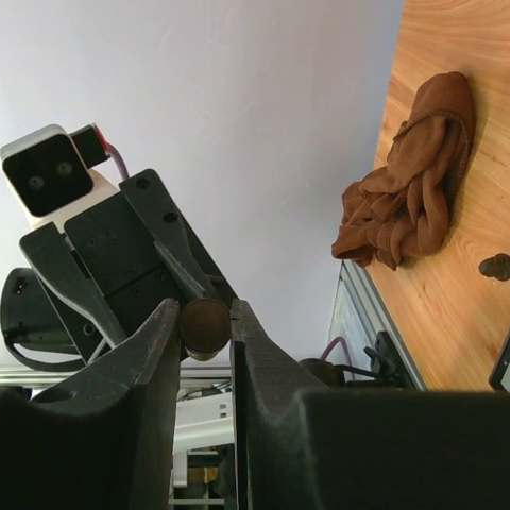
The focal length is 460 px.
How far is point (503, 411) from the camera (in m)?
0.032
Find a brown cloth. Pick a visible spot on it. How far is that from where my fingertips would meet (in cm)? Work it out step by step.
Where the fingertips would meet: at (206, 312), depth ≈ 14.9 cm
Brown cloth: at (396, 204), depth ≈ 46.9 cm
Ahead = object depth - fingertip depth = 46.9 - 14.9 = 32.0 cm
Right of the fingertips ≈ 18.3 cm
Down from the fingertips ≈ -6.8 cm
Total distance = √(ahead² + right² + down²) = √(32.0² + 18.3² + (-6.8)²) = 37.5 cm
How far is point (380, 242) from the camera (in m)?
0.501
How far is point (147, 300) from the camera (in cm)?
24.1
